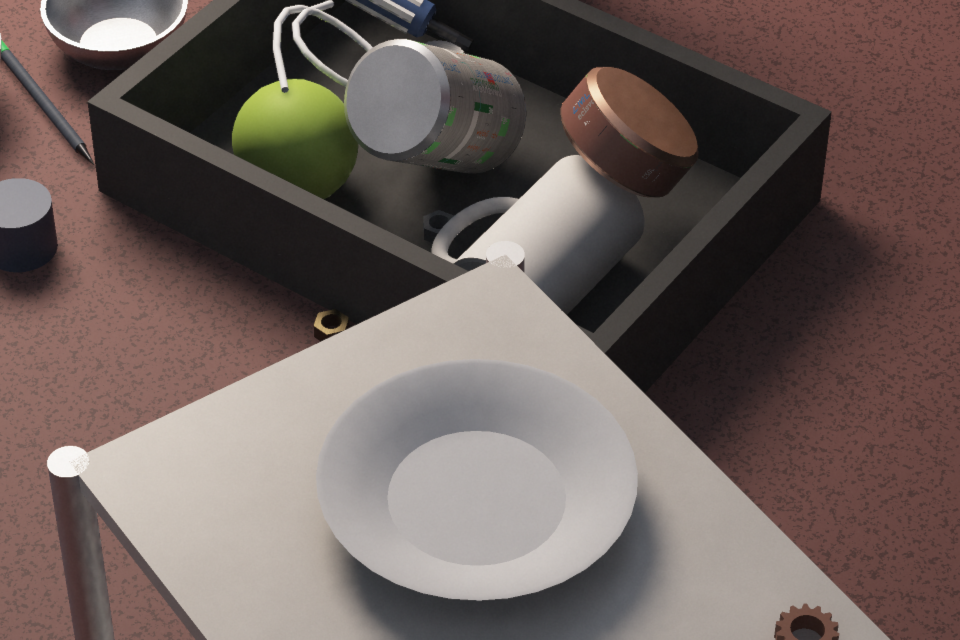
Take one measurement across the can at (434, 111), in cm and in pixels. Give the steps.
Actual size ≈ 7.2 cm
Edge pixels: (421, 165), (449, 50)
Size in pixels = √((449 - 421)² + (165 - 50)²) = 118 px
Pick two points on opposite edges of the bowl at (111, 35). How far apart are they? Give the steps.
Actual size ≈ 7.9 cm
Edge pixels: (49, 35), (170, 35)
Size in pixels = 170 - 49 = 121 px
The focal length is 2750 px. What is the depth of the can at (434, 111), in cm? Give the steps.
Depth = focal length × actual size / size in pixels = 2750 × 7.2 / 118 = 167.8 cm
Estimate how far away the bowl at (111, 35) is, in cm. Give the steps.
Depth = focal length × actual size / size in pixels = 2750 × 7.9 / 121 = 179.5 cm
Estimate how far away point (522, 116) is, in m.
1.737
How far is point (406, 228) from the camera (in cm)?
172.6
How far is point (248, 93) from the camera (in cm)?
181.7
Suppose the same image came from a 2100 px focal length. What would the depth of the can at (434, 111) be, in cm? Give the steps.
Depth = focal length × actual size / size in pixels = 2100 × 7.2 / 118 = 128.1 cm
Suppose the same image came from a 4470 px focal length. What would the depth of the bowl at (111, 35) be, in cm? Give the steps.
Depth = focal length × actual size / size in pixels = 4470 × 7.9 / 121 = 291.8 cm
